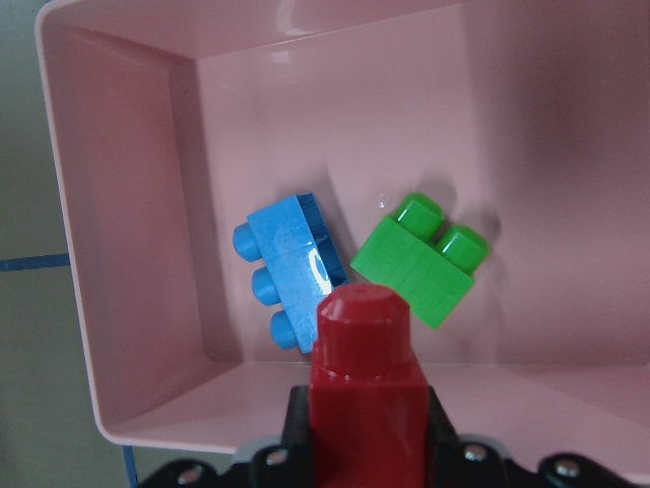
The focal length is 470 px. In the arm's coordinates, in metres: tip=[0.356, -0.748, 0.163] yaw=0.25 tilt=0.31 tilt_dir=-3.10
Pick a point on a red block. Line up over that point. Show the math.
Red block: at (369, 390)
Spot straight below the gripper: (361, 414)
Gap right in the picture: about 0.012 m
Gap up in the picture: about 0.023 m
Picture right, in the arm's axes = (cos(yaw), sin(yaw)) = (cos(0.25), sin(0.25)) = (0.969, 0.247)
Picture up, in the arm's axes = (-sin(yaw), cos(yaw)) = (-0.247, 0.969)
Move = gap right * picture right + gap up * picture up = 0.012 * (0.969, 0.247) + 0.023 * (-0.247, 0.969) = (0.006, 0.025) m
Goal = tip + move = (0.356, -0.748) + (0.006, 0.025) = (0.362, -0.723) m
Length of the move = sqrt(0.006^2 + 0.025^2) = 0.026 m
Already lined up (within 0.02 m)? 0.026 >= 0.02, so no
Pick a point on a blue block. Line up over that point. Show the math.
Blue block: at (285, 234)
Spot straight below the gripper: (361, 414)
Gap right in the picture: about -0.076 m
Gap up in the picture: about 0.058 m
Picture right, in the arm's axes = (cos(yaw), sin(yaw)) = (cos(0.25), sin(0.25)) = (0.969, 0.247)
Picture up, in the arm's axes = (-sin(yaw), cos(yaw)) = (-0.247, 0.969)
Move = gap right * picture right + gap up * picture up = -0.076 * (0.969, 0.247) + 0.058 * (-0.247, 0.969) = (-0.088, 0.037) m
Goal = tip + move = (0.356, -0.748) + (-0.088, 0.037) = (0.268, -0.711) m
Length of the move = sqrt((-0.088)^2 + 0.037^2) = 0.095 m
Already lined up (within 0.02 m)? 0.095 >= 0.02, so no
